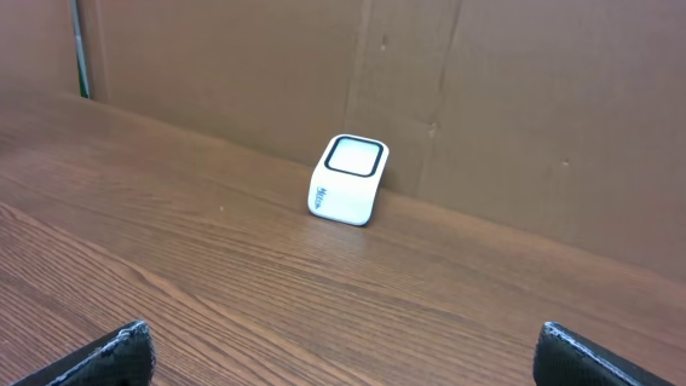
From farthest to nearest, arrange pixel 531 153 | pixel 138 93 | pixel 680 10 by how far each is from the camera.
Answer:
pixel 138 93
pixel 531 153
pixel 680 10

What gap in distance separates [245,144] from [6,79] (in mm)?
599

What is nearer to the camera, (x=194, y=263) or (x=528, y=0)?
(x=194, y=263)

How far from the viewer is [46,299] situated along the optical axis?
1.104 ft

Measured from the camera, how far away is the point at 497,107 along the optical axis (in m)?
0.556

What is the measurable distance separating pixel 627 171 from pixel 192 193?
0.588 m

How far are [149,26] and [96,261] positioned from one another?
1.958 ft

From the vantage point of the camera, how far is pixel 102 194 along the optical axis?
20.31 inches

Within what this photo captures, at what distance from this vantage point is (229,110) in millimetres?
771

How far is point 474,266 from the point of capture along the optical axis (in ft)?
1.574

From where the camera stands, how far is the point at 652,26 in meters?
0.456

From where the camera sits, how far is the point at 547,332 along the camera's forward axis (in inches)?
3.50

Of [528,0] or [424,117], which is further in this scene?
[424,117]

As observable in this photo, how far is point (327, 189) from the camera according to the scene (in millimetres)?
522

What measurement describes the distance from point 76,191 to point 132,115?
0.378m

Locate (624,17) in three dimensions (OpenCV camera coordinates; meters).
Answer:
(0.334, -0.208, 0.465)

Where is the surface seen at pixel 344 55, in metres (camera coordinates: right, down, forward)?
(0.002, -0.221, 0.631)

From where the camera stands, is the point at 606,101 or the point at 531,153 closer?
the point at 606,101

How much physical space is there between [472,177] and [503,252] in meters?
0.131

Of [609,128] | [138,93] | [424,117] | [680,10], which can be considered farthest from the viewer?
[138,93]

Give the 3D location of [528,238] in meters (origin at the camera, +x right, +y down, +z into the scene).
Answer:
(0.269, 0.067, 0.568)

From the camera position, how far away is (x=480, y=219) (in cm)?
60.7

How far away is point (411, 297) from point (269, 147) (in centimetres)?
45.1
